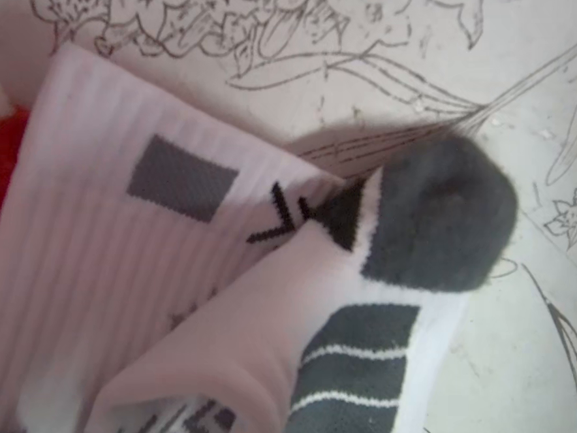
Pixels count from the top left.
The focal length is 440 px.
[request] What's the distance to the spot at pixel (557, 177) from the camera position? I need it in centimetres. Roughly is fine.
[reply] 15
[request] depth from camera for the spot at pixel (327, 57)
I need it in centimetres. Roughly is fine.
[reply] 11
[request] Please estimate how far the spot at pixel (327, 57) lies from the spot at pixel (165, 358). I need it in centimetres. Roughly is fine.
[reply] 8
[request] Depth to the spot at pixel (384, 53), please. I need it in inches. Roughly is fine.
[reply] 5
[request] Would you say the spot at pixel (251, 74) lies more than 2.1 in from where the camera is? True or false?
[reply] true
